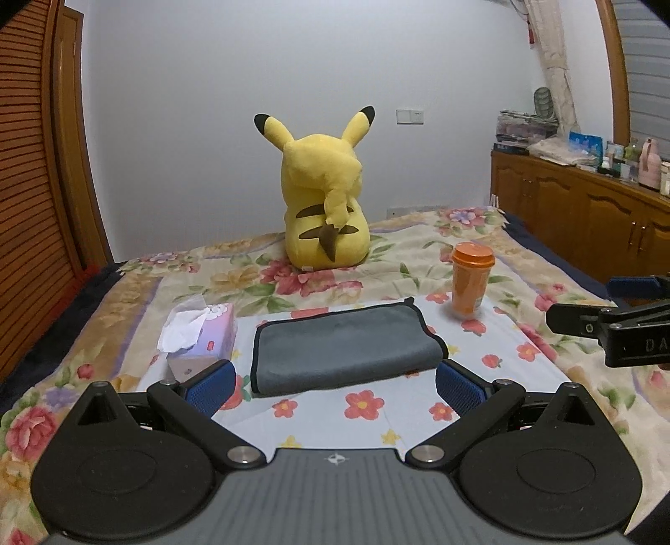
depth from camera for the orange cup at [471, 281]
0.512 m
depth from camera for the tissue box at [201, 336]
0.455 m
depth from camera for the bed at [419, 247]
0.901 m
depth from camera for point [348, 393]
0.419 m
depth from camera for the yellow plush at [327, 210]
0.733 m
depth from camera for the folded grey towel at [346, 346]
0.492 m
